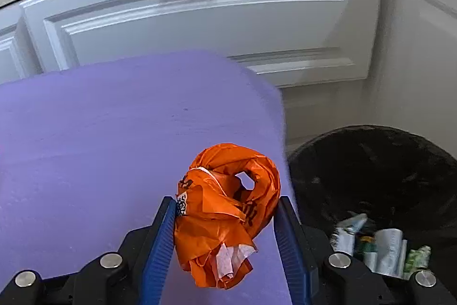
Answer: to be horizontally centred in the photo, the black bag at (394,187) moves left.
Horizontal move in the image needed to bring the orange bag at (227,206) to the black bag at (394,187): right.
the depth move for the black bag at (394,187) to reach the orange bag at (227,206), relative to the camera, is closer
